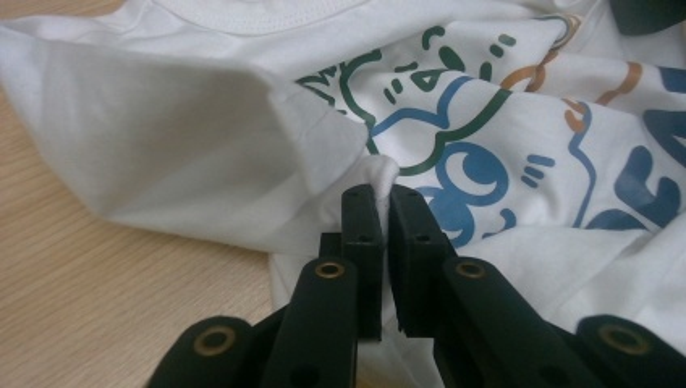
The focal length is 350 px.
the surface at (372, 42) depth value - 0.127 m
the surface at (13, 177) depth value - 0.121 m
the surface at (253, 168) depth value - 0.098 m
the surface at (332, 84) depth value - 0.126 m
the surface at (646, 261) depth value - 0.096 m
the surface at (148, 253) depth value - 0.113 m
